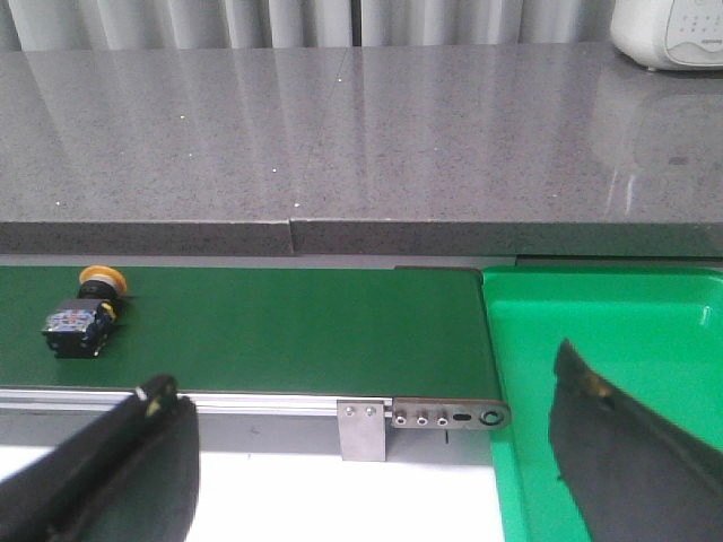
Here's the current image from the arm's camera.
Q1. Does the spot at 333,55 sit beyond the 79 centimetres mark from the camera? Return JSON.
A1. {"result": true}

Q2. How far do you reckon the spot at 333,55 is from the spot at 330,200? Use centimetres. Return JSON.
A2. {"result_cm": 54.3}

Q3. So which is further, the spot at 685,525 or the spot at 330,200? Return JSON.
A3. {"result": "spot at 330,200"}

